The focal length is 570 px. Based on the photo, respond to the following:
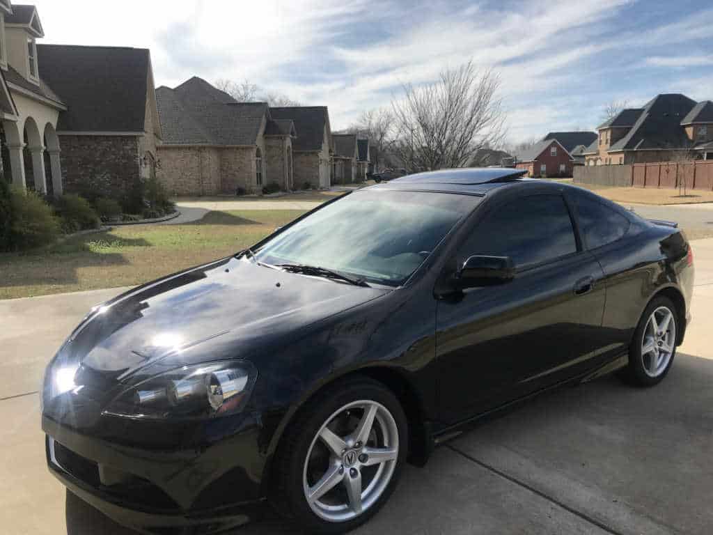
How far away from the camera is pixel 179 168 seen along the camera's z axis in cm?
3719

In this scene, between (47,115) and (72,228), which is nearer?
(72,228)

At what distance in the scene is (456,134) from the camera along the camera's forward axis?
53.2ft

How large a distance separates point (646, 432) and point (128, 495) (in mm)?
3126

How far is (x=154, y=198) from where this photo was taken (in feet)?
74.0

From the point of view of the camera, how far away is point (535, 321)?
3.37 m

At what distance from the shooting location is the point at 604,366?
157 inches

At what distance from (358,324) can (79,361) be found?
4.45 ft

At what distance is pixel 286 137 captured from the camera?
42.1 meters

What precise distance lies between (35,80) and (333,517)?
2279 cm

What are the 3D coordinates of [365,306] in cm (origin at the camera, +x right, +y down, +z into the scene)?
(4, 19, 277)

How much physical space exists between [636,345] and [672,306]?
0.61m

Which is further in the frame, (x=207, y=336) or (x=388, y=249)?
(x=388, y=249)

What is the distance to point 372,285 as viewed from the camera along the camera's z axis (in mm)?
2998

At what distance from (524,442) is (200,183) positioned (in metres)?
36.6

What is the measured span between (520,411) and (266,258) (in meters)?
2.07

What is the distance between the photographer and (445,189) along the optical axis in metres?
3.73

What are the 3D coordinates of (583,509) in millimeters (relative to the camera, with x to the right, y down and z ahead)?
(1133, 1209, 2840)

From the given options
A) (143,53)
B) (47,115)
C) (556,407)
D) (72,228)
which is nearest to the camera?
(556,407)

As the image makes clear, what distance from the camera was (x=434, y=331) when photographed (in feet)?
9.51

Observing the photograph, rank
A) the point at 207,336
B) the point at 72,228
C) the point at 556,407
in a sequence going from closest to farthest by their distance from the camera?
the point at 207,336 < the point at 556,407 < the point at 72,228

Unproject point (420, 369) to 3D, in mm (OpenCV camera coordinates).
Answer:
(318, 509, 2838)

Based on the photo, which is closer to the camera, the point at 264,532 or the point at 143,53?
the point at 264,532
